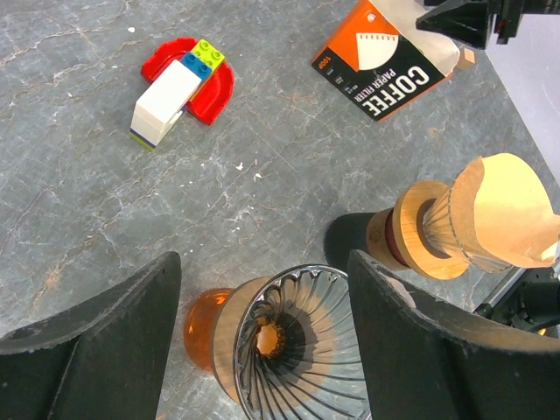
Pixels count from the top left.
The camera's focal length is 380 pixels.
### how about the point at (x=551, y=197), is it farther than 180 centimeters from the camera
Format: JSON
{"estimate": false}

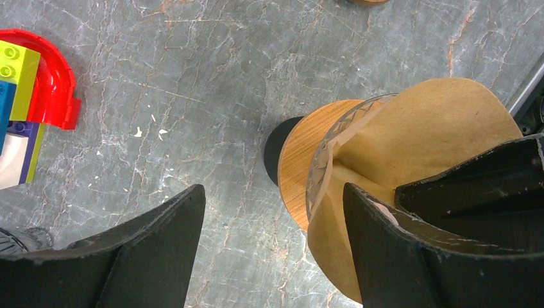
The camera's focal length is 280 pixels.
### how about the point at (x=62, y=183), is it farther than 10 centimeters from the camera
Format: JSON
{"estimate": true}

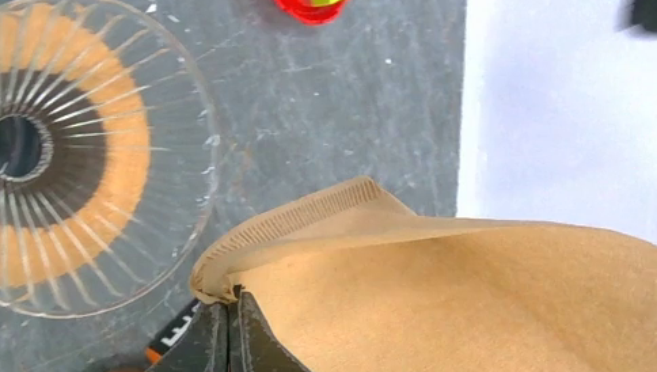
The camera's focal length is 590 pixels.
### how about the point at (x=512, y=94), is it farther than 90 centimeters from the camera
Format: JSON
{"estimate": false}

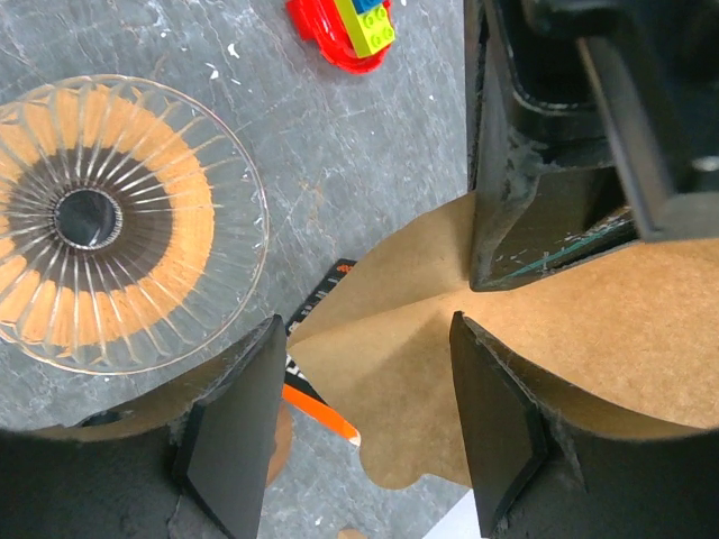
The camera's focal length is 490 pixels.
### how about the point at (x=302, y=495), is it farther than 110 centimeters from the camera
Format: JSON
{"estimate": false}

